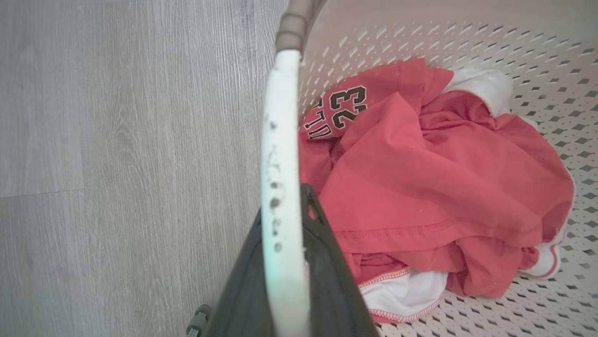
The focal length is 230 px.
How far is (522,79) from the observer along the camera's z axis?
0.192 m

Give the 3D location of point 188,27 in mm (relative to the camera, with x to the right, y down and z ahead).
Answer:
(-189, -227, 388)

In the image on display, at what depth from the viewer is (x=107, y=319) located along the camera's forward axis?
1.146ft

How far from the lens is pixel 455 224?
0.157m

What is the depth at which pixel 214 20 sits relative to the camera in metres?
0.394

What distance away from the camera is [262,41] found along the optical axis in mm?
401

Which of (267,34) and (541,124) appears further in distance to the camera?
(267,34)

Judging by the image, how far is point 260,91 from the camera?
1.300 feet

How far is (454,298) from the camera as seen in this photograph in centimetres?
18.5

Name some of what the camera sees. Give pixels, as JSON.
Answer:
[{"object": "white handle", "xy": [280, 140]}]

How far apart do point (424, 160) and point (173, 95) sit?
388 mm

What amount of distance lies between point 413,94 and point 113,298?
0.508 metres

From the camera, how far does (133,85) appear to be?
37.3 cm

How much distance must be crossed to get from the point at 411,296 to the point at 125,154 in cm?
43.1

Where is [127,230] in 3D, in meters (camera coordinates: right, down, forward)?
(-0.274, 0.117, 0.359)

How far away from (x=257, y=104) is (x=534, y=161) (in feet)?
1.167

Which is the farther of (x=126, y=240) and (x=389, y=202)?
(x=126, y=240)

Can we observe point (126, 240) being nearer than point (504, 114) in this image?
No
